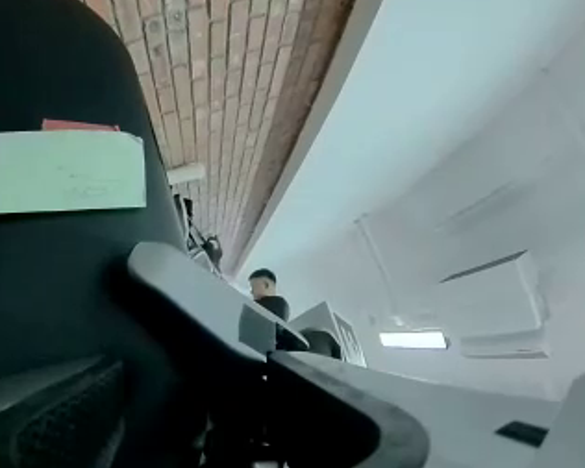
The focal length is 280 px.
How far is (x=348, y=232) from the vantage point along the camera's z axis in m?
3.590

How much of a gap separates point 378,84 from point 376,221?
8.102ft

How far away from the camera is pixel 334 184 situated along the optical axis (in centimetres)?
181.2

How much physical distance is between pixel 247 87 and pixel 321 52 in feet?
0.940

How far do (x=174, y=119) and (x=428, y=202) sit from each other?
2514 mm

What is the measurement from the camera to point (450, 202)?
2.504m

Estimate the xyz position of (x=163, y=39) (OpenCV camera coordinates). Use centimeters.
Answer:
(-29.3, -50.5, 56.7)

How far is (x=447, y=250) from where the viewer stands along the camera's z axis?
2.669 meters

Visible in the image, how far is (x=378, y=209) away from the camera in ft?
10.749

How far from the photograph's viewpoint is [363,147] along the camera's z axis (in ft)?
4.803

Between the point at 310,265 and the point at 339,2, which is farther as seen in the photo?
the point at 310,265

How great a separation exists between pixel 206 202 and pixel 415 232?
7.285 ft

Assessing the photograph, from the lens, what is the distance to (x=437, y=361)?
2940 millimetres

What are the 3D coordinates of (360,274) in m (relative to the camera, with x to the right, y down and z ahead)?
(0.846, 0.501, 3.630)

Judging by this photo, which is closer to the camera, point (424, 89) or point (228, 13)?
point (228, 13)

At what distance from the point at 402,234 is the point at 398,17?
103.08 inches

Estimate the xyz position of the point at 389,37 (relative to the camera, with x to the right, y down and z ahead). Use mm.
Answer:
(327, -569, 765)

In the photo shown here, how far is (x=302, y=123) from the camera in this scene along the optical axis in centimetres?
126.6

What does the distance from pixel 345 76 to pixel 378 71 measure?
0.131 m

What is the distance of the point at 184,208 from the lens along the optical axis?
1123 mm

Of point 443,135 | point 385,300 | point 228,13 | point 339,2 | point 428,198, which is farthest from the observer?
point 385,300

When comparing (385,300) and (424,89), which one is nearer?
(424,89)

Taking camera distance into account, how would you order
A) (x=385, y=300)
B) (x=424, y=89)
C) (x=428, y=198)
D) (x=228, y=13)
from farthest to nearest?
(x=385, y=300), (x=428, y=198), (x=424, y=89), (x=228, y=13)
